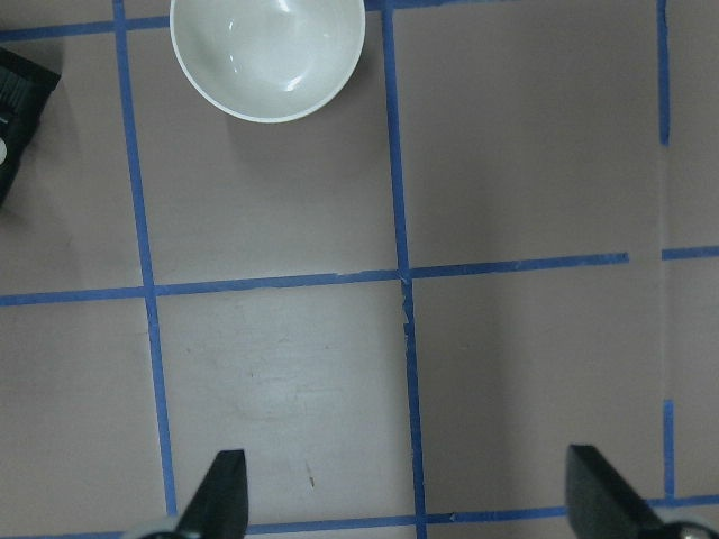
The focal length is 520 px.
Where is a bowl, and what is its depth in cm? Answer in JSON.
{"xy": [267, 61], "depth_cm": 46.5}
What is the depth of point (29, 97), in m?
0.450
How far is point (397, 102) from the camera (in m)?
0.468
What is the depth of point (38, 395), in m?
0.497
